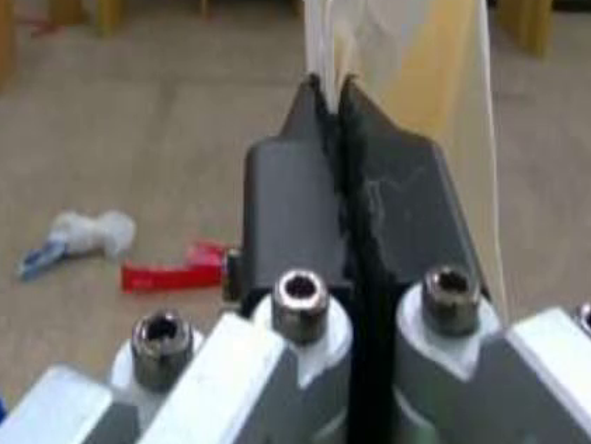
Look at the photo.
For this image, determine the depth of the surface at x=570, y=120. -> 175.0 cm
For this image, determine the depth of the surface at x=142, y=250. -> 120.0 cm
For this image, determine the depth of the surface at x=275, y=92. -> 176.9 cm
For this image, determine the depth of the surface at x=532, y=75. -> 197.8 cm
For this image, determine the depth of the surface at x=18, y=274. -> 112.0 cm
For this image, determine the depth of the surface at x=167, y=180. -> 138.6 cm
